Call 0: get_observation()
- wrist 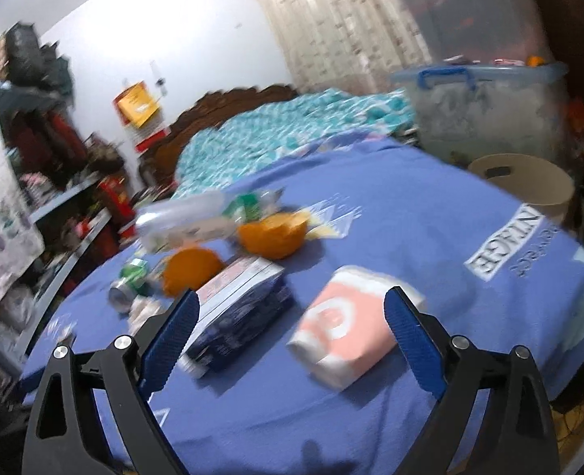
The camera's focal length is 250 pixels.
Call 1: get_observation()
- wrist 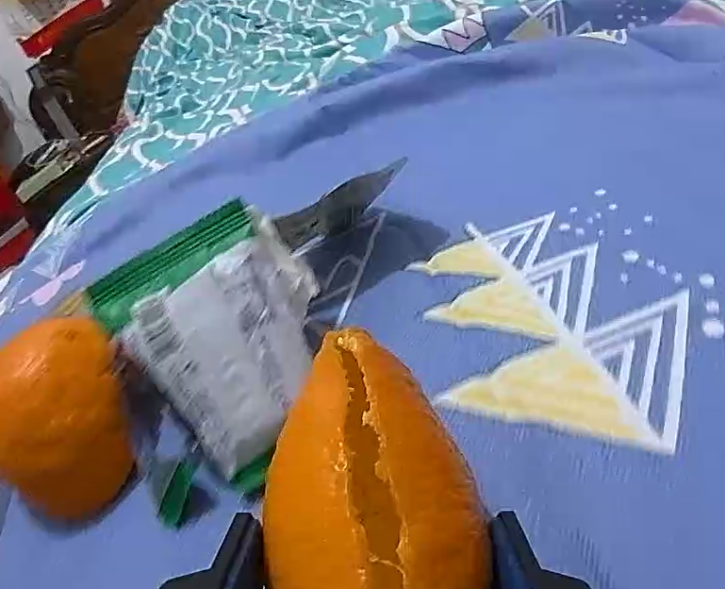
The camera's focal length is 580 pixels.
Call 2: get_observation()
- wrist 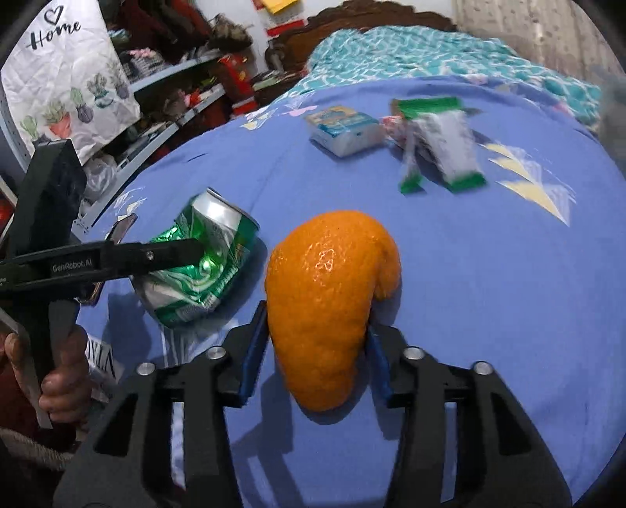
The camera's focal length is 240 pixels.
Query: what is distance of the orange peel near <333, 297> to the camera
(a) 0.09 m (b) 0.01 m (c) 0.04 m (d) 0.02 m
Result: (a) 0.09 m
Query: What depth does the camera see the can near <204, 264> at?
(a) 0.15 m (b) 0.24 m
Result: (a) 0.15 m
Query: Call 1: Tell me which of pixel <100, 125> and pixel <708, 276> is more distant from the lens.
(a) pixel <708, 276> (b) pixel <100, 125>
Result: (b) pixel <100, 125>
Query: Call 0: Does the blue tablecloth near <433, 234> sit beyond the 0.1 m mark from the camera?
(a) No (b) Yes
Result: (b) Yes
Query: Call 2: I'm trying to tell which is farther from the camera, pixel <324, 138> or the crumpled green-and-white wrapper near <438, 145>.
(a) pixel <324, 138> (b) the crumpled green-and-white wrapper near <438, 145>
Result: (a) pixel <324, 138>
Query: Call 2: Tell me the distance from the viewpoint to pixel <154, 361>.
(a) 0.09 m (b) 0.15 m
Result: (b) 0.15 m
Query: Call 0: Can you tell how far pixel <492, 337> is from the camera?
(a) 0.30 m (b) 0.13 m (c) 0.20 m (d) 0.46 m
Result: (b) 0.13 m
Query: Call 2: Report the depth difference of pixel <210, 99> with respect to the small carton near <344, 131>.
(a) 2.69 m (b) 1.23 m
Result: (b) 1.23 m
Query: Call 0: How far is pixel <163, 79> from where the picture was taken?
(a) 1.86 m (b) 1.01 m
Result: (a) 1.86 m
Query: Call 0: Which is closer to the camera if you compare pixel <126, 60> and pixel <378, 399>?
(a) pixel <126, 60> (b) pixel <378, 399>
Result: (b) pixel <378, 399>
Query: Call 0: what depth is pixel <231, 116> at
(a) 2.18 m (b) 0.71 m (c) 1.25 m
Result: (a) 2.18 m
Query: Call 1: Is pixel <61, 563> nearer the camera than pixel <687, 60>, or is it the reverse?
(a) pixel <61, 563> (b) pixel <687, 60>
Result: (a) pixel <61, 563>
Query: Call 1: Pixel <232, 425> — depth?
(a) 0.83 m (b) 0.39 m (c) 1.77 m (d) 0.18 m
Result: (d) 0.18 m
